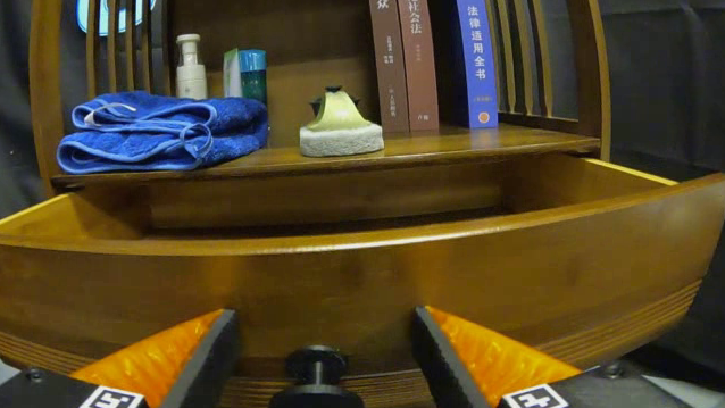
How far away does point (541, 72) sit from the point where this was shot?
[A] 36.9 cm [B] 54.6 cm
[A] 36.9 cm
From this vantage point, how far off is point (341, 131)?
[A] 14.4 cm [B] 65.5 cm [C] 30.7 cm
[C] 30.7 cm
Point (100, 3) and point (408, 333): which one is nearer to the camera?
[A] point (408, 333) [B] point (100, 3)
[A] point (408, 333)
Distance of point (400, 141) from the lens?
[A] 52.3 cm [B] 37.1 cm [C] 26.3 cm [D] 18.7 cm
[B] 37.1 cm
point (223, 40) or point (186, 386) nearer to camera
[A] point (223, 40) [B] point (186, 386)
[B] point (186, 386)
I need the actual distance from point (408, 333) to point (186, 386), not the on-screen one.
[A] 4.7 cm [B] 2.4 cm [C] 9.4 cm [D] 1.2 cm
[C] 9.4 cm
